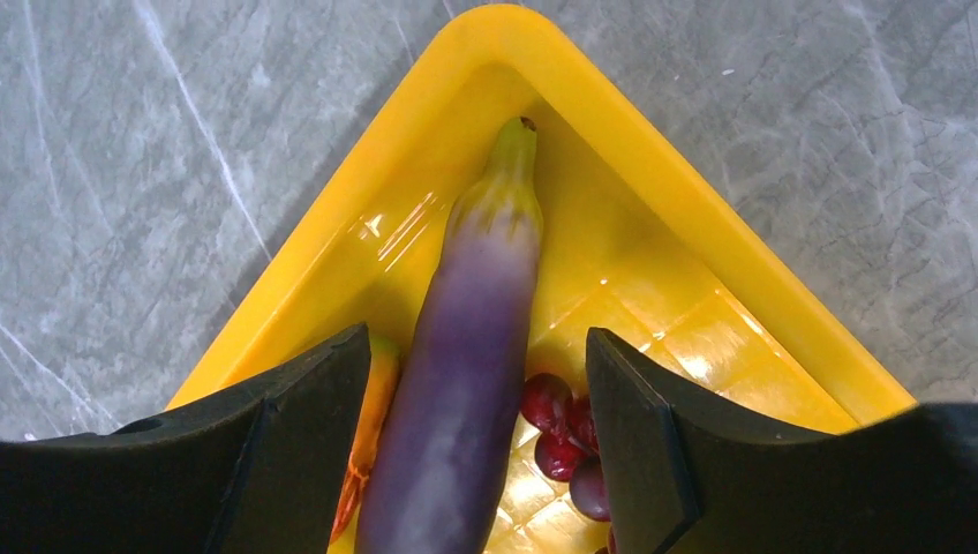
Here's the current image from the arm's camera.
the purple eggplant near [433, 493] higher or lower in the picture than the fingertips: lower
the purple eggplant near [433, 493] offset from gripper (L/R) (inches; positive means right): -0.6
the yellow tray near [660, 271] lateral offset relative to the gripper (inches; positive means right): 2.4
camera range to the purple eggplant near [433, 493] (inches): 6.7
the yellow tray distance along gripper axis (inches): 1.1
